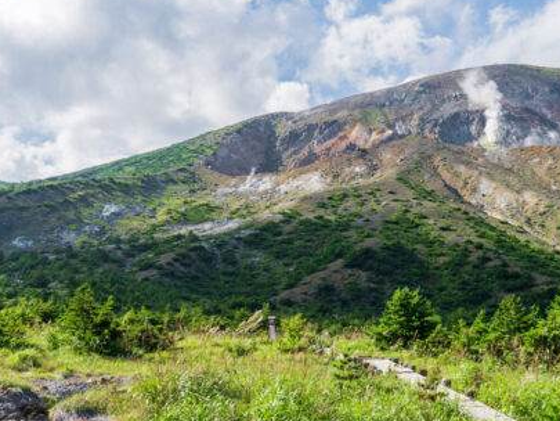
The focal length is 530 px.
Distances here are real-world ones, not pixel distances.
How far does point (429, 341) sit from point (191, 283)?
50586 mm

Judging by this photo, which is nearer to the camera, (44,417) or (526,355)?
(44,417)

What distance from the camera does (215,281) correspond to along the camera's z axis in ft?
207

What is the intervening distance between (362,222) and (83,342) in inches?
2677

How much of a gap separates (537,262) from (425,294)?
1574 cm

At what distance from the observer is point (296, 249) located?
69.7 m

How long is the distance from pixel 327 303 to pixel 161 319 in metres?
37.4

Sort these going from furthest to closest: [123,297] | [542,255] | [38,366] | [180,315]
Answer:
[542,255] > [123,297] > [180,315] > [38,366]

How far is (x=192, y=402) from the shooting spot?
6280 millimetres

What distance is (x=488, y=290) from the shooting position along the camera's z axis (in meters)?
49.5

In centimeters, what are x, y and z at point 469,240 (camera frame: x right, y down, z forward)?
(2420, 411, 6567)

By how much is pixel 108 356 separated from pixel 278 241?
63231 mm

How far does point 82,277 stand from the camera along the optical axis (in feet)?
202

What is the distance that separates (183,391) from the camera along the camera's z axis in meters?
6.62

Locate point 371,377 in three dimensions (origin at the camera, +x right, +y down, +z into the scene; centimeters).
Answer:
(148, 271, 824)

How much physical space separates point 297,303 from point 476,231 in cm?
3181

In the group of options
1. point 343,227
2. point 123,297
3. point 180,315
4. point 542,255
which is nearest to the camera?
point 180,315

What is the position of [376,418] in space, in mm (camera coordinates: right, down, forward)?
(1129, 2426, 5876)

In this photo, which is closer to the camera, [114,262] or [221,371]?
[221,371]

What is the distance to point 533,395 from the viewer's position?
7064mm

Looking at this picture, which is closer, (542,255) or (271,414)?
(271,414)

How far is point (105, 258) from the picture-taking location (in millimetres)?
71166

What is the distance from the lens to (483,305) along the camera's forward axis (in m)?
45.0
